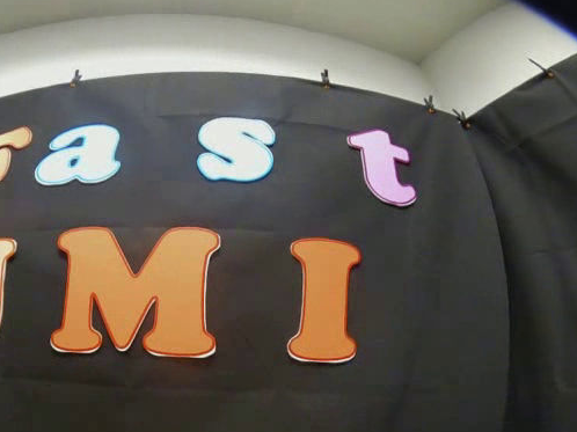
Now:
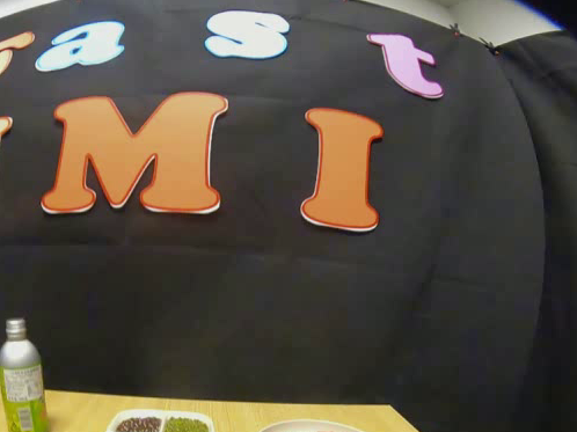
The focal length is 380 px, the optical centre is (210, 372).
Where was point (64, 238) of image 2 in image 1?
[73, 375]
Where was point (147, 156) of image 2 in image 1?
[148, 299]
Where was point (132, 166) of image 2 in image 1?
[134, 309]
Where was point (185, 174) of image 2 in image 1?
[184, 318]
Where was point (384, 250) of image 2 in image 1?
[361, 375]
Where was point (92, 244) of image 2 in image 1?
[100, 385]
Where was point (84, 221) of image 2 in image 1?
[91, 361]
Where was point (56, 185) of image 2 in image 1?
[63, 323]
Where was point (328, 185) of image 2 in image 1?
[311, 322]
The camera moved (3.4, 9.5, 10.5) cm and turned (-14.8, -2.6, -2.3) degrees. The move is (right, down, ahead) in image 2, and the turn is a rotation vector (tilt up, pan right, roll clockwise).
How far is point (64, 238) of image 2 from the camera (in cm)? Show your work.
Same point in image 1: (73, 375)
Lens distortion: too large to triangulate
Depth ≈ 69.4 cm
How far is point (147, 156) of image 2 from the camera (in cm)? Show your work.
Same point in image 1: (148, 299)
Lens distortion: too large to triangulate
Depth ≈ 61.5 cm
